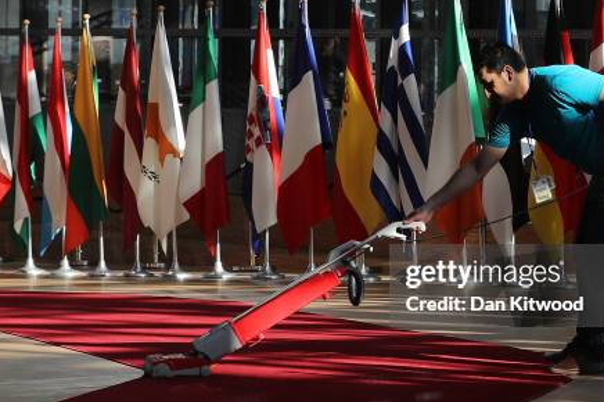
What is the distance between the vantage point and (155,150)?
1333 cm

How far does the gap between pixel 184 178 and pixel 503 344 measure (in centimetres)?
578

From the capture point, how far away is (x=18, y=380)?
24.6 ft

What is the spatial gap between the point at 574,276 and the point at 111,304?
4.93m

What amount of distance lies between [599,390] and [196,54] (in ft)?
45.1

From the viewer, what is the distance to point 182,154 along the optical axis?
1322 centimetres

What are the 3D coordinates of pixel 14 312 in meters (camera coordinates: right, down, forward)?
(-1.83, 0.71, 10.50)

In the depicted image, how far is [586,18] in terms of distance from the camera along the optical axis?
17.6m

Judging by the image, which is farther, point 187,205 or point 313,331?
point 187,205

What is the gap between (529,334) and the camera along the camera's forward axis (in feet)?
24.3

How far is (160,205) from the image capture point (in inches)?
522

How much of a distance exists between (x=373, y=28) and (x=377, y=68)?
47 cm

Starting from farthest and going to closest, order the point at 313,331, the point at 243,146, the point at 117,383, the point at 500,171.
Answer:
the point at 243,146 > the point at 500,171 > the point at 313,331 > the point at 117,383

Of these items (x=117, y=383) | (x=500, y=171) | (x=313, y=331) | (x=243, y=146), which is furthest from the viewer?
(x=243, y=146)

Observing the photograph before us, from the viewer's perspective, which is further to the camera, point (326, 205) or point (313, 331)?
point (326, 205)

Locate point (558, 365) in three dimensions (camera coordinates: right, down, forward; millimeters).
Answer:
(1166, 745, 7454)

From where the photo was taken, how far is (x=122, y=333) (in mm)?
9395

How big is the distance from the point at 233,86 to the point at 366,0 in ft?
6.93

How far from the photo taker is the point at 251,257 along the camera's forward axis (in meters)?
13.8

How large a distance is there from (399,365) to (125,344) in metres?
1.72

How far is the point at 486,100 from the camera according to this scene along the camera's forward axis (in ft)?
39.9

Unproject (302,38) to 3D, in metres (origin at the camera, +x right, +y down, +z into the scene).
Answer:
(0.01, -1.27, 12.82)

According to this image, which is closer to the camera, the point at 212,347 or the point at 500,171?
the point at 212,347
